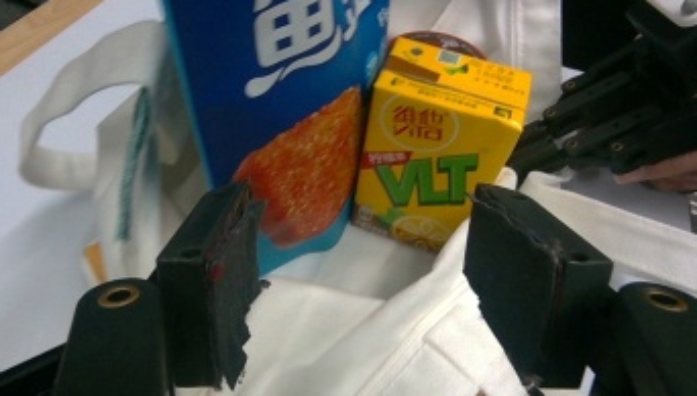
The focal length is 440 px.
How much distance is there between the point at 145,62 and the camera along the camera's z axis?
0.127 meters

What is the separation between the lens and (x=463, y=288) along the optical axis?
18.2 centimetres

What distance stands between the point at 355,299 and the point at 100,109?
250mm

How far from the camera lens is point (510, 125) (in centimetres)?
18.1

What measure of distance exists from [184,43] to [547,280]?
0.100 m

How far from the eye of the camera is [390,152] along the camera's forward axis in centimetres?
21.4

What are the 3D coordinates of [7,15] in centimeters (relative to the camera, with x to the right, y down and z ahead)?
(-113.8, -60.9, 140.5)

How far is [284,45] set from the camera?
0.478 feet

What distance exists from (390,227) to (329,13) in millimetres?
134

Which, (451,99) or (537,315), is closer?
(537,315)

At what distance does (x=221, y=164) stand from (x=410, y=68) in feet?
0.309

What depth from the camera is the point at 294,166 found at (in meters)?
0.186

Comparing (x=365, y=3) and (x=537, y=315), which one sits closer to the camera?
(x=537, y=315)

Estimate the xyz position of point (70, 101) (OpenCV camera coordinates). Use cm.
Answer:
(-9.1, -3.2, 13.9)

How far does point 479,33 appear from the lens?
0.302m

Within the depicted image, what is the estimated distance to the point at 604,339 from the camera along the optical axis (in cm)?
7.5

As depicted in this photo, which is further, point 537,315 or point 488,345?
point 488,345

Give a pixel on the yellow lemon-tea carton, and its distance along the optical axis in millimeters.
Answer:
(441,152), 204 millimeters
